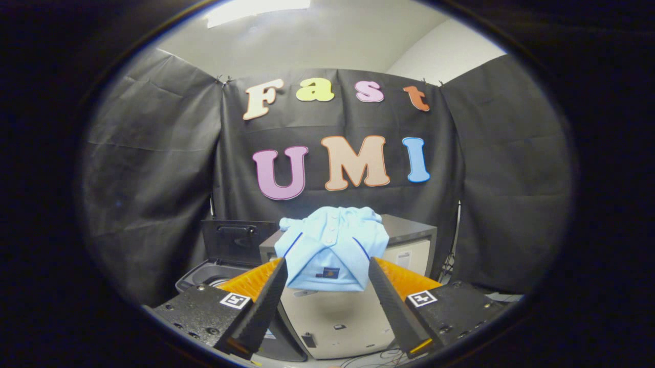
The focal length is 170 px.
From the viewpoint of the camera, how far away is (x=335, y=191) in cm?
80.1

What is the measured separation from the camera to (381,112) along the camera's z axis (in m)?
0.803

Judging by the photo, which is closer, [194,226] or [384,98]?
[194,226]

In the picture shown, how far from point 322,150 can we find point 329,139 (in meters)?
0.071

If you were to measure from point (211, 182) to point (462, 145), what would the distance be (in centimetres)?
148.7

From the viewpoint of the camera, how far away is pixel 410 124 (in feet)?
2.640

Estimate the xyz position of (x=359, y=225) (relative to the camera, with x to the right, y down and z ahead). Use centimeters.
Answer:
(5.3, 7.6, 30.9)

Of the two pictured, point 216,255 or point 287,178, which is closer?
point 216,255

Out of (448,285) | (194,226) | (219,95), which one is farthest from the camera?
(219,95)

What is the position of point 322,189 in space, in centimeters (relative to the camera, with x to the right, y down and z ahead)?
(-4.4, -0.6, 80.0)

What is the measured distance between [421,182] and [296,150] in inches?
26.85

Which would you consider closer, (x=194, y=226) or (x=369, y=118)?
(x=194, y=226)

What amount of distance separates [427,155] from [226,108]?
123.3 centimetres

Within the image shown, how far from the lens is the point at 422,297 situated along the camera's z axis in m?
0.064

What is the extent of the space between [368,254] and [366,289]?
112 millimetres

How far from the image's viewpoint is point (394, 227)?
1.183 ft

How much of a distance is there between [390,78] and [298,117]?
2.287ft

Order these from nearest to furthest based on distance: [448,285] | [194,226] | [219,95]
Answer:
1. [448,285]
2. [194,226]
3. [219,95]

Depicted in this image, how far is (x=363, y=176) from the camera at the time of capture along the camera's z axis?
2.603 feet

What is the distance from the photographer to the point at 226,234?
0.533 m

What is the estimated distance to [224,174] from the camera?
0.753 meters

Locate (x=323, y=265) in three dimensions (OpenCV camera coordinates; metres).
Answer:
(-0.014, 0.137, 0.246)

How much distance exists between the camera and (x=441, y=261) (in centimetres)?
86.4
